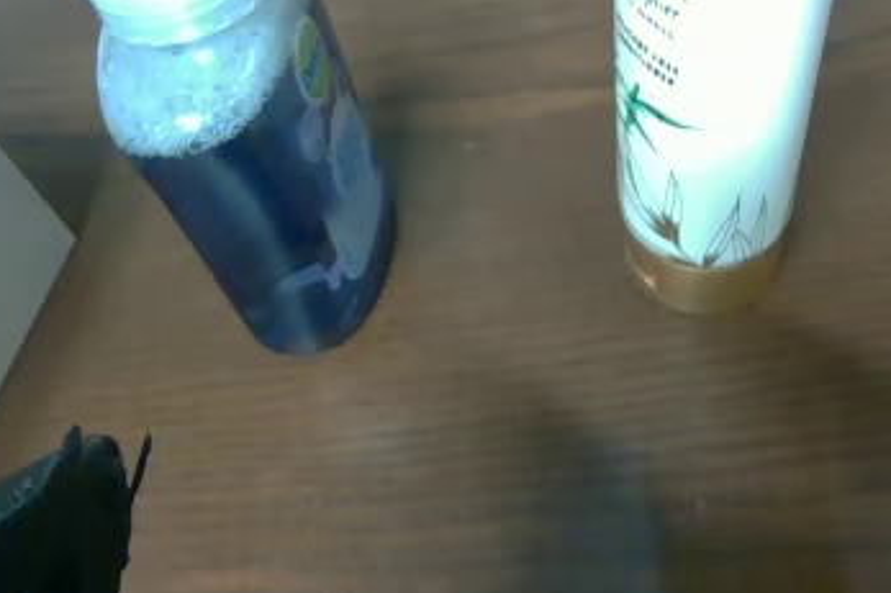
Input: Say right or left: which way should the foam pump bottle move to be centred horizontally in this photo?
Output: Right
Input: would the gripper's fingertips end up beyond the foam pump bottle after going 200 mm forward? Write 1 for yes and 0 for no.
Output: 1
